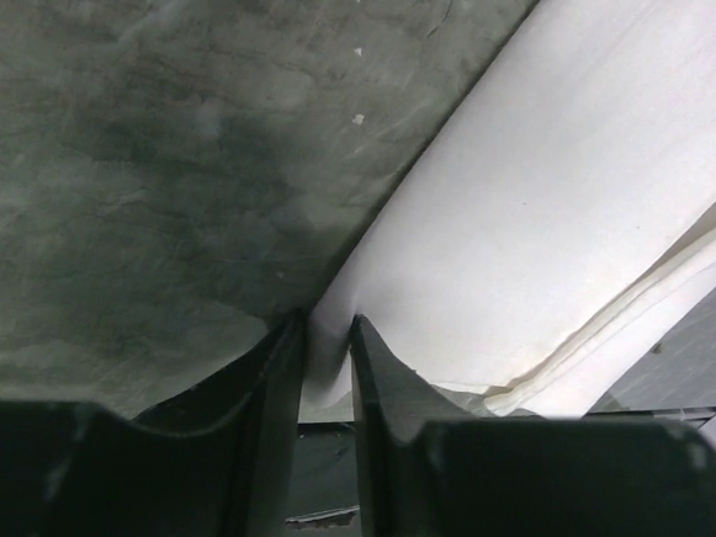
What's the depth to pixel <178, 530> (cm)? Its depth is about 4.8 cm.
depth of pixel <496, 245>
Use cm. Maybe 16.6 cm.
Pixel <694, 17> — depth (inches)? Looks like 5.5 in.
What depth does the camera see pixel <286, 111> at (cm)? Pixel <286, 111> sits about 10.3 cm away.
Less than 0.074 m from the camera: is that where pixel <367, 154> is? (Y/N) N
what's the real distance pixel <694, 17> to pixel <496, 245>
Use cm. 8.5 cm
